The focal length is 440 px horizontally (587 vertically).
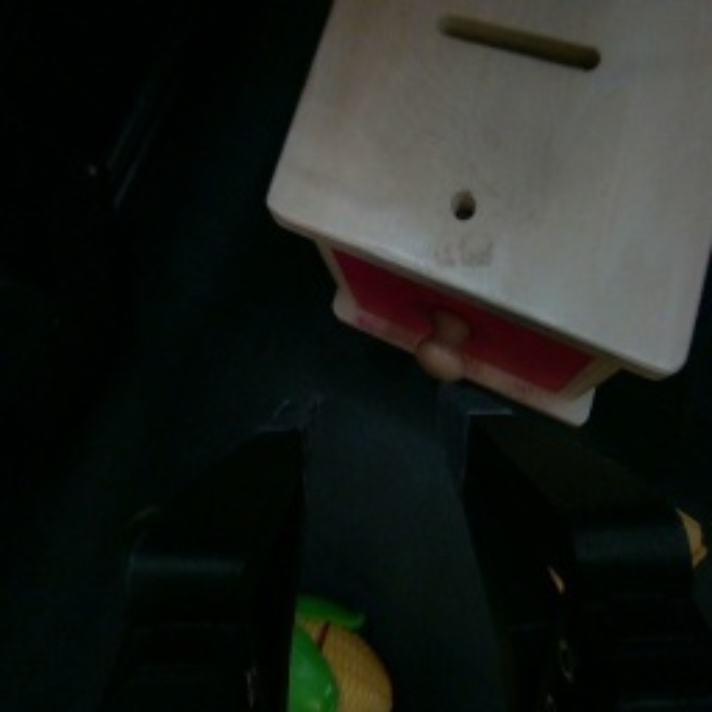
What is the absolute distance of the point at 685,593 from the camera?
0.237 feet

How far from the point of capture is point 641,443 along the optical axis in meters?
0.23

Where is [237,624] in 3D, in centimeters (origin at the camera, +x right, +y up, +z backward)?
(-2.0, -3.3, -7.3)

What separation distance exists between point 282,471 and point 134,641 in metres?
0.04

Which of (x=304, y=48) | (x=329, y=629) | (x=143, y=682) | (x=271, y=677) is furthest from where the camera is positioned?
(x=304, y=48)

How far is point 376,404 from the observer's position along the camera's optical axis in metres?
0.24

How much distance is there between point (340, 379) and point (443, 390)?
113 mm

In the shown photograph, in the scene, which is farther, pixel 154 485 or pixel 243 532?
pixel 154 485

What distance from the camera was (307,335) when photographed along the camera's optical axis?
0.26 metres

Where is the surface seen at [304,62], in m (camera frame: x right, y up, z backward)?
(-0.034, 0.150, -0.287)

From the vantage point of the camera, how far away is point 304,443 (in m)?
0.13

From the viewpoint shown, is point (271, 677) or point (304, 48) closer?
point (271, 677)

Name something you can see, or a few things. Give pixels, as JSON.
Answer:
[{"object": "green fruit", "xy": [335, 663]}, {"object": "small knob", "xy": [438, 346]}]

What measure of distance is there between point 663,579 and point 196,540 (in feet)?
0.26

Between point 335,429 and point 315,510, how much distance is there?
3.5 cm

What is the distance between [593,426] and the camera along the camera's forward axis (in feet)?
0.76

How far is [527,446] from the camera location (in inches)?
3.84

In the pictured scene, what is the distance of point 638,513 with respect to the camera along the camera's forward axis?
0.07 metres
